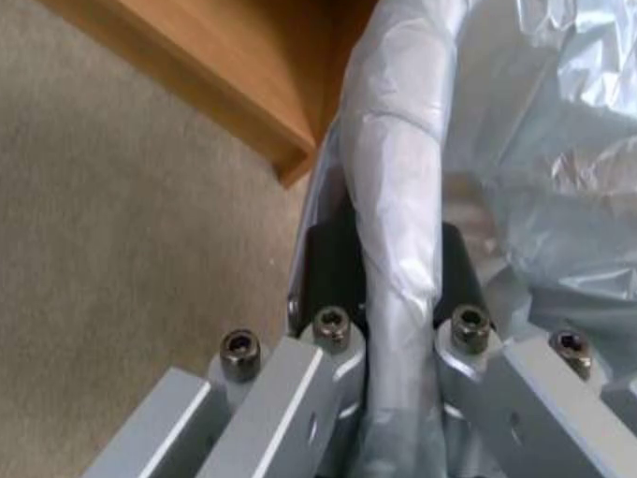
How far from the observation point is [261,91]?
16.74 inches

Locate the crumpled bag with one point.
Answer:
[614,121]

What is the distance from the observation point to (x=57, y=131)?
0.37 m

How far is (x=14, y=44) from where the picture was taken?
0.37 meters

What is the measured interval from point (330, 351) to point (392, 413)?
0.02 meters

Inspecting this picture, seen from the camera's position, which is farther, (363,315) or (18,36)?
(18,36)

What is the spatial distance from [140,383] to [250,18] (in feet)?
0.87

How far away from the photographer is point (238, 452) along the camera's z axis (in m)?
0.07

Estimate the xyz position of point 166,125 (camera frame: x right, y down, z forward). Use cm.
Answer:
(-14.3, -8.0, 43.2)

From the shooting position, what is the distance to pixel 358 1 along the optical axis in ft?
1.57

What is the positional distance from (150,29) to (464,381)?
1.182 ft

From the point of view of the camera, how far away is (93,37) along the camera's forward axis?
406mm

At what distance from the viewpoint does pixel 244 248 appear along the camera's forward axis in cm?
45.6

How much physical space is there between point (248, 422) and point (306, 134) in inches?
15.12

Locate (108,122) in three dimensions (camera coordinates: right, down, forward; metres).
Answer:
(-0.182, -0.076, 0.398)

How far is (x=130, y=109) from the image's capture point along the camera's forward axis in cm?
41.3

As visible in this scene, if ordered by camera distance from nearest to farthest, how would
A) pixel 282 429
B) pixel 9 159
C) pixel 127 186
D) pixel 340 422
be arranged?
pixel 282 429, pixel 340 422, pixel 9 159, pixel 127 186

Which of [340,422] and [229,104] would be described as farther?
[229,104]
